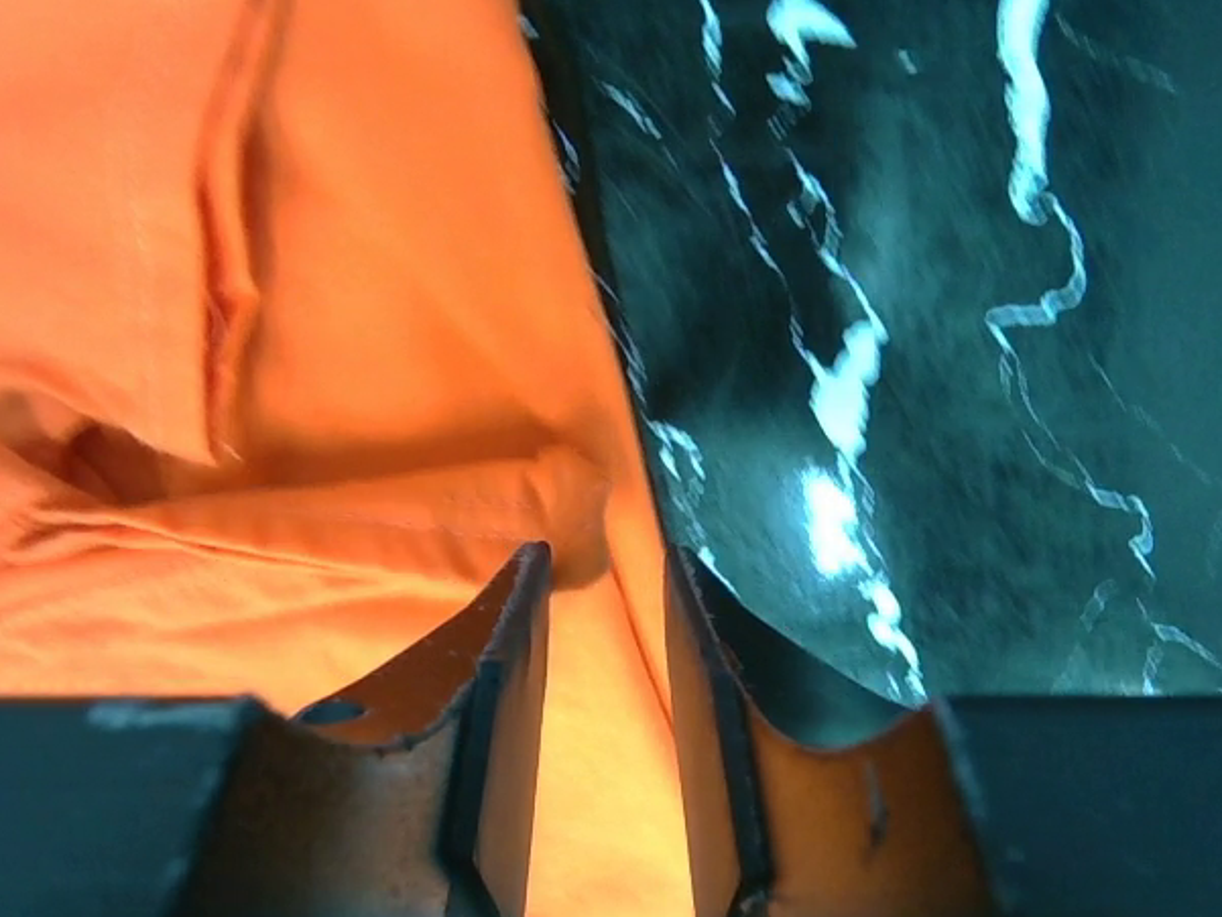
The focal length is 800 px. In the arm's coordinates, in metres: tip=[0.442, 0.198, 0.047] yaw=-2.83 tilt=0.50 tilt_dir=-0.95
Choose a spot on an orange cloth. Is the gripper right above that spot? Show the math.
Orange cloth: pixel (287, 369)
Going straight down, the gripper lands at: (626, 502)
Offset right in the picture ≈ -0.074 m
Offset up in the picture ≈ 0.028 m
Picture right, in the arm's axes = (cos(yaw), sin(yaw)) = (cos(-2.83), sin(-2.83)) = (-0.952, -0.307)
Picture up, in the arm's axes = (-sin(yaw), cos(yaw)) = (0.307, -0.952)
Move = offset right × picture right + offset up × picture up = -0.074 × (-0.952, -0.307) + 0.028 × (0.307, -0.952) = (0.079, -0.004) m
Goal = tip + move = (0.442, 0.198) + (0.079, -0.004) = (0.521, 0.194) m
Length of the move = √(0.079² + (-0.004)²) = 0.079 m
Lined up (within 0.02 m)? 0.079 ≥ 0.02, so no
